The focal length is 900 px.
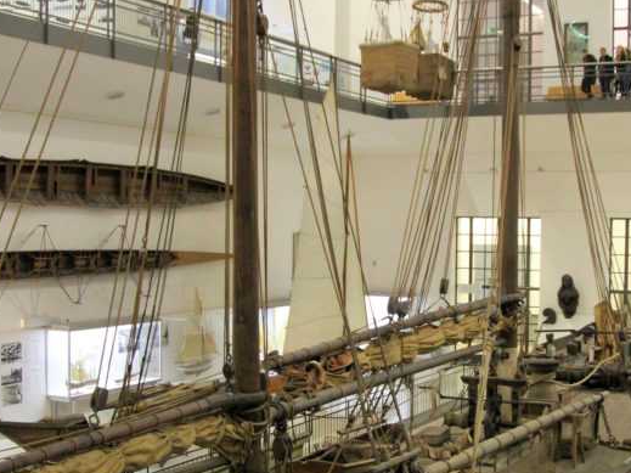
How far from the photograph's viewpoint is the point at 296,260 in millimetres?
8679

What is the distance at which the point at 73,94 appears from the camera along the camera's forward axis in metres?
11.9

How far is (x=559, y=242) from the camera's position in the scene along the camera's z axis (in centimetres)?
1851

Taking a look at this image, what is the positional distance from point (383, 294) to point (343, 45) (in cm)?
557

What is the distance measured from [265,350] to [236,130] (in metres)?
1.53

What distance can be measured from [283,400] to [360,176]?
13.9 metres

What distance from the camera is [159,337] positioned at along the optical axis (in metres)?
12.1

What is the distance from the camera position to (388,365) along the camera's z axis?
8.07 meters

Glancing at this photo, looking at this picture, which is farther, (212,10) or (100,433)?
(212,10)

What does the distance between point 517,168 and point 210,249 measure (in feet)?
22.1

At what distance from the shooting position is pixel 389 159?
65.5 feet

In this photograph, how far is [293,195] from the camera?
56.7 feet

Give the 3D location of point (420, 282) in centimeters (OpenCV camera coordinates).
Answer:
(215, 95, 1832)

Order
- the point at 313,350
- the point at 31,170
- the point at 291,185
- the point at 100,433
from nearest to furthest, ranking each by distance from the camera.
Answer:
the point at 100,433
the point at 313,350
the point at 31,170
the point at 291,185

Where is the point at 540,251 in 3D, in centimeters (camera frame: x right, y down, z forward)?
(488, 31, 1913)

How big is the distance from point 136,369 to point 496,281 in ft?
17.9

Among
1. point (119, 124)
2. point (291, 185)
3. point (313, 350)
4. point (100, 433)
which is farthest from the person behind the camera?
point (291, 185)

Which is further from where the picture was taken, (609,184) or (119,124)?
(609,184)

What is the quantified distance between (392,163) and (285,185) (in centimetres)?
368

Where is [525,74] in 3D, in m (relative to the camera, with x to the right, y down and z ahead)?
(4.09, -3.14, 17.32)

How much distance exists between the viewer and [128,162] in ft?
43.0

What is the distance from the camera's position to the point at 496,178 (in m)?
18.7

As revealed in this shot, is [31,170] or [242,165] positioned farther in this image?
[31,170]
